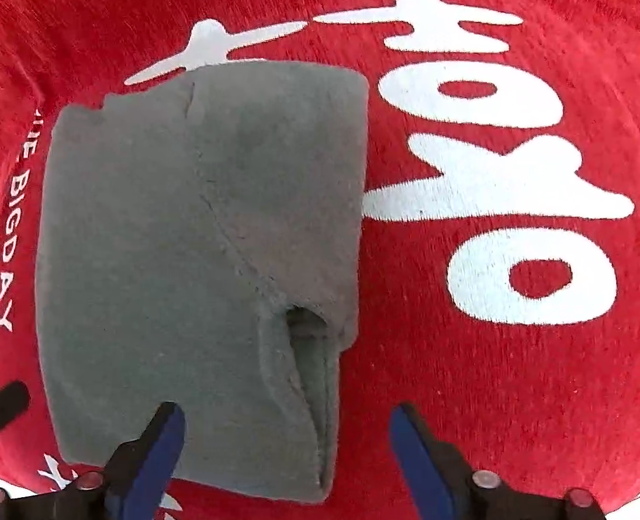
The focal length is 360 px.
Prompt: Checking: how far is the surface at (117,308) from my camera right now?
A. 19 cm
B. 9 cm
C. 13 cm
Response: A

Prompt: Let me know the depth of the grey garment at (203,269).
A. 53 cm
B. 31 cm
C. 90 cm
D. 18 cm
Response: D

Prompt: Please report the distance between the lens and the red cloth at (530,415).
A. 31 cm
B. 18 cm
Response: B

